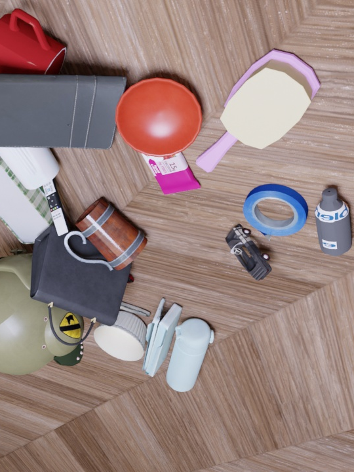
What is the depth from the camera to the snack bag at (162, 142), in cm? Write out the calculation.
Edge pixels: (162, 78), (163, 193)
Physical size across the view ≈ 17.8 cm
Size in the image = √((163 − 162)² + (193 − 78)²) = 115 px
Focal length ≈ 600 px
Depth = focal length × physical size ÷ size in the image = 600 × 17.8 ÷ 115 = 92.9 cm
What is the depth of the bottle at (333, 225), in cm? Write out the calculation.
Edge pixels: (330, 186), (337, 255)
Physical size across the view ≈ 10.0 cm
Size in the image = √((337 − 330)² + (255 − 186)²) = 69 px
Depth = focal length × physical size ÷ size in the image = 600 × 10.0 ÷ 69 = 87.0 cm
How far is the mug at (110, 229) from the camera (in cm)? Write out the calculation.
Edge pixels: (81, 215), (132, 261)
Physical size across the view ≈ 12.3 cm
Size in the image = √((132 − 81)² + (261 − 215)²) = 69 px
Depth = focal length × physical size ÷ size in the image = 600 × 12.3 ÷ 69 = 107.0 cm
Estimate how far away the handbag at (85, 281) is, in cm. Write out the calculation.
Edge pixels: (32, 258), (124, 291)
Physical size across the view ≈ 17.9 cm
Size in the image = √((124 − 32)² + (291 − 258)²) = 98 px
Depth = focal length × physical size ÷ size in the image = 600 × 17.9 ÷ 98 = 109.6 cm
